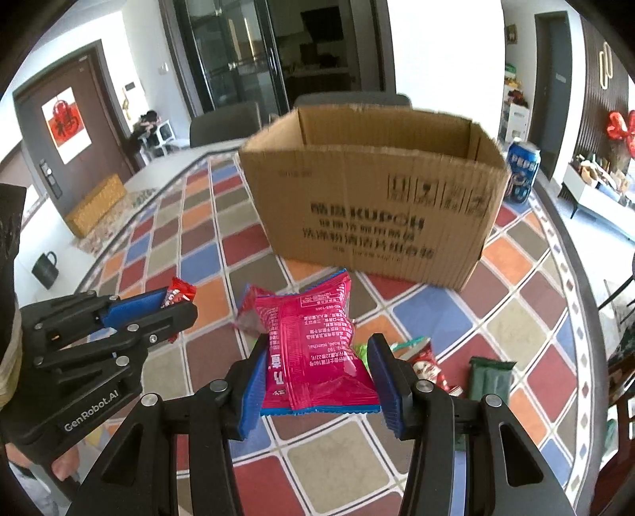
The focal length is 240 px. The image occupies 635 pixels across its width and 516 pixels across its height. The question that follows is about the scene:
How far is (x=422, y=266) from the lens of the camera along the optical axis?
0.229 meters

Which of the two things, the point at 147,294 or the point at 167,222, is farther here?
the point at 167,222

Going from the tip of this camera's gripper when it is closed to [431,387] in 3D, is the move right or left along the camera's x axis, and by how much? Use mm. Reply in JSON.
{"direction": "right", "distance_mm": 38}

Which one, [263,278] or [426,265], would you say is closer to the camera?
[426,265]

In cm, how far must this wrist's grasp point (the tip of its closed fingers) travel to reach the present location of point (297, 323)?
2.6

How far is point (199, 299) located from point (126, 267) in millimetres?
239

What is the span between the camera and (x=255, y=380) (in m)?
0.082

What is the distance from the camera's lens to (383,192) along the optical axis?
0.179 meters

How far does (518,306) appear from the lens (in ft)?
0.697

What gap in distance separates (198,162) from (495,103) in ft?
4.670

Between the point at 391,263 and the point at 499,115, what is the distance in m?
1.361

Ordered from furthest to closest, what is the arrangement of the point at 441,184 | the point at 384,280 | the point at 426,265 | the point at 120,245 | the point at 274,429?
the point at 120,245
the point at 384,280
the point at 426,265
the point at 274,429
the point at 441,184

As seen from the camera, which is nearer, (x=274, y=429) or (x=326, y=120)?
(x=274, y=429)

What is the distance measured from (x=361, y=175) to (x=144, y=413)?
19.1 centimetres

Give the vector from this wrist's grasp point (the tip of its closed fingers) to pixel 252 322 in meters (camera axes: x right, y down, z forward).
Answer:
(-0.071, 0.014, 0.110)

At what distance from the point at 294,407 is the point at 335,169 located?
0.535 feet

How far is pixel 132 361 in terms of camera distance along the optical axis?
7.7 cm

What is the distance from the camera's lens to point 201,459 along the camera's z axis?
4.3 centimetres

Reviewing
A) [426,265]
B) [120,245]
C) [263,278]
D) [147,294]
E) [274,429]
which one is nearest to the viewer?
[147,294]

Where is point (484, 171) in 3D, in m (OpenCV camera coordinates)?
(0.112, -0.069, 0.129)

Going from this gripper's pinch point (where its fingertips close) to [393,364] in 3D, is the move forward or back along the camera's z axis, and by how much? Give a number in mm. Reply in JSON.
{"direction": "back", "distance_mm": 41}

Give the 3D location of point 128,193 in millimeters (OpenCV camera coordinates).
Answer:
(-715, -296, 664)

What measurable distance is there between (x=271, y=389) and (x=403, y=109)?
30.3 centimetres

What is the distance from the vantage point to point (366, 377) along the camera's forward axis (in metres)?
0.099

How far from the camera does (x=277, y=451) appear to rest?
0.167m

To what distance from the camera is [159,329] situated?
110mm

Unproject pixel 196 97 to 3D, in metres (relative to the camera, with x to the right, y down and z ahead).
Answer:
(-0.988, -1.399, 1.384)
